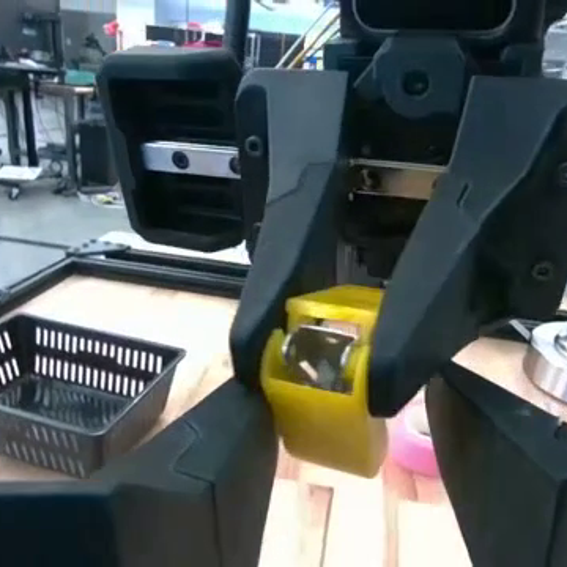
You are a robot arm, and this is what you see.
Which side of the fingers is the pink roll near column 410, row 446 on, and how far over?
right 0.063 meters

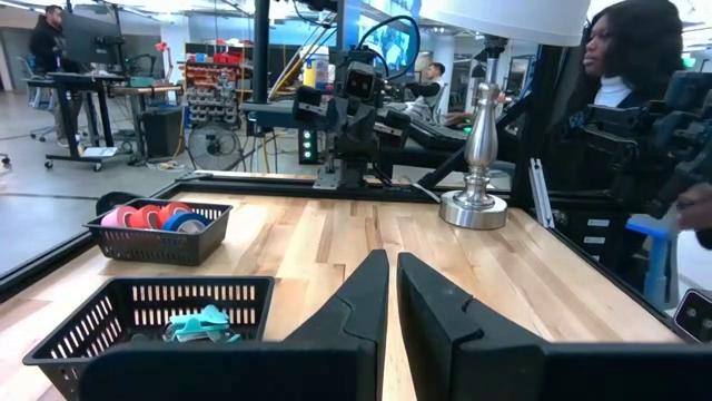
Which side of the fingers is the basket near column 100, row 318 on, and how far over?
left 0.207 meters

